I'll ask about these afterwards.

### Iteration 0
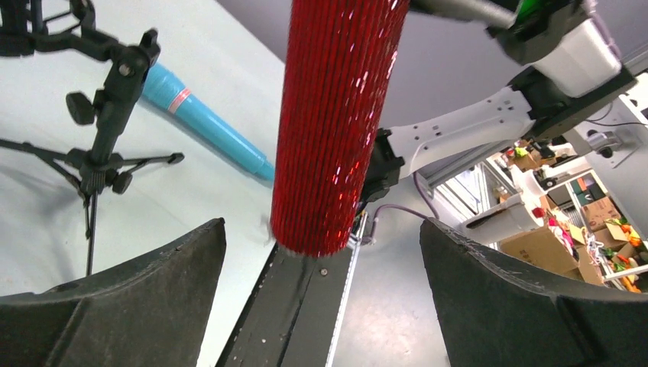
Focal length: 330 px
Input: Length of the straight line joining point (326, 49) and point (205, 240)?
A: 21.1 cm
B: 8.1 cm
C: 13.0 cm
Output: B
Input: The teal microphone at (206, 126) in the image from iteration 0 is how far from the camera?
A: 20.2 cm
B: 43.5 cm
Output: B

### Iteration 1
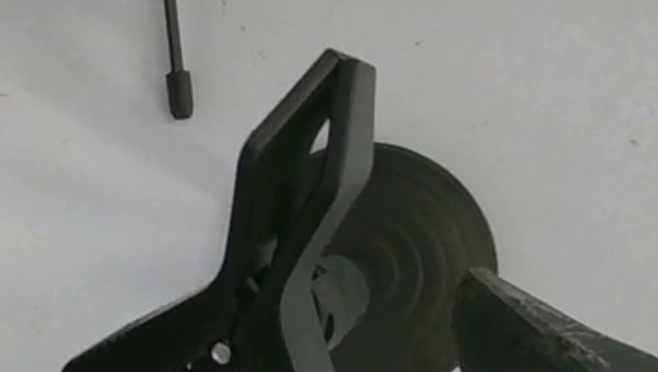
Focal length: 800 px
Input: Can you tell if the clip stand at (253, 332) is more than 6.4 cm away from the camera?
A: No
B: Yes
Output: B
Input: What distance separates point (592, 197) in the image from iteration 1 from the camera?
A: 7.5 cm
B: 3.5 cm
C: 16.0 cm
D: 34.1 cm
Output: D

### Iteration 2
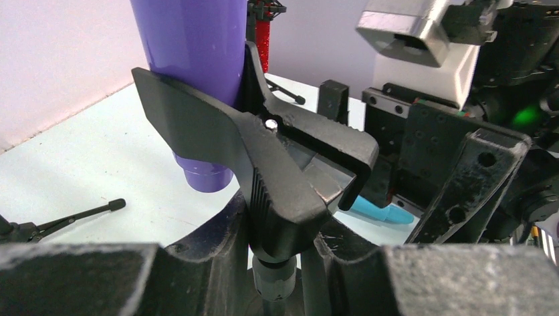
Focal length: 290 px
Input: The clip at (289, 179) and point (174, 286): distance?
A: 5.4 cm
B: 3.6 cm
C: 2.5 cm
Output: B
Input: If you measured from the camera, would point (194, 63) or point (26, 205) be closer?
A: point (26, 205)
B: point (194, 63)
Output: B
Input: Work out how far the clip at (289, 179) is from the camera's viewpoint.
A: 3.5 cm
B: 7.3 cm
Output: B

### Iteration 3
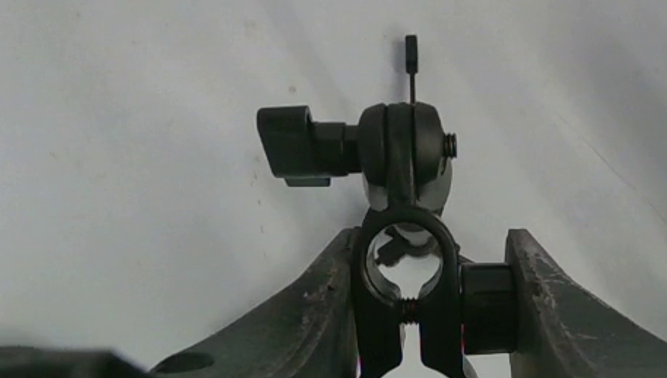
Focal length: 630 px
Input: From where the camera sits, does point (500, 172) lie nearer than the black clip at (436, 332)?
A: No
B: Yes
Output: A
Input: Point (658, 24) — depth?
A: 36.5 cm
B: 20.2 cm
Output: A

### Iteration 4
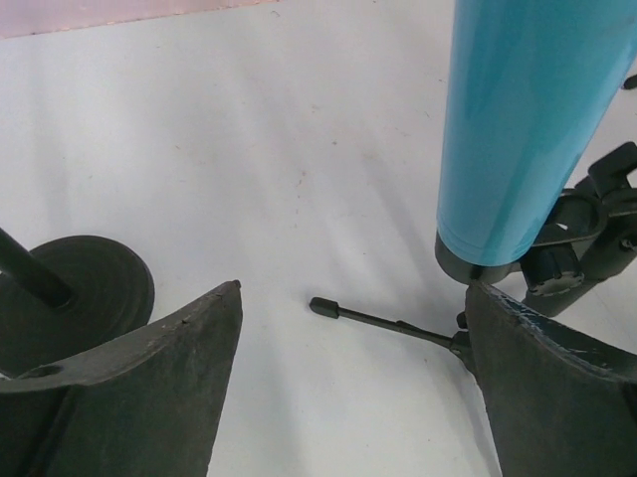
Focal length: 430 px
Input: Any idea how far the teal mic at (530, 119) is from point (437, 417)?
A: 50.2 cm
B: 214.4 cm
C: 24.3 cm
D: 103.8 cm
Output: C
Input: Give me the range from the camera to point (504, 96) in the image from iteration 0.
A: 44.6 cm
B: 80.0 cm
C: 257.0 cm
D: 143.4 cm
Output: A
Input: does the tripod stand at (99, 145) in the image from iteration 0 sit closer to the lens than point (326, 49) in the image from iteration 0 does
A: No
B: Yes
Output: A
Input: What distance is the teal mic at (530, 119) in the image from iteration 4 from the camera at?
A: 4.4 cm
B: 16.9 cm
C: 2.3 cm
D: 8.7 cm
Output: D
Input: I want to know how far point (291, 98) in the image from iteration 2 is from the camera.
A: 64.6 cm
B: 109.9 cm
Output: A
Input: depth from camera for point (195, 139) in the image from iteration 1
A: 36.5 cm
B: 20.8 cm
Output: A
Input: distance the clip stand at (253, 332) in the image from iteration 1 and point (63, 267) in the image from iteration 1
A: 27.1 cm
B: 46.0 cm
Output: A
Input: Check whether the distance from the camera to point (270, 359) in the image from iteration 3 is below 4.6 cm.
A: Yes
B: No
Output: B
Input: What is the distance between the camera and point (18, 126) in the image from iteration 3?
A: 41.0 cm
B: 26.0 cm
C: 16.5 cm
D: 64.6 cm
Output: A
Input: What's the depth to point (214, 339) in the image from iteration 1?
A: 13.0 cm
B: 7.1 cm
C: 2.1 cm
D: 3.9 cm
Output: A
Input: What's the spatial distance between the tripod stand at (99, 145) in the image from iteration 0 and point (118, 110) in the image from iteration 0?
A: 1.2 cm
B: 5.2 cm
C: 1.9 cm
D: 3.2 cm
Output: B
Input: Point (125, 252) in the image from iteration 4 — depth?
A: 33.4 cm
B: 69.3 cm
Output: A
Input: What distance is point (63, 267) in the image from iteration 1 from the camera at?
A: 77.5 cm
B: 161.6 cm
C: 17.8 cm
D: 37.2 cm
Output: D
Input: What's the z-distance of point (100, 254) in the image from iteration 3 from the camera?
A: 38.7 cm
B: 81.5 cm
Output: A
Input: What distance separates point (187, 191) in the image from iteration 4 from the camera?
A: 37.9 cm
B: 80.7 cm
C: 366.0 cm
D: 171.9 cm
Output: A
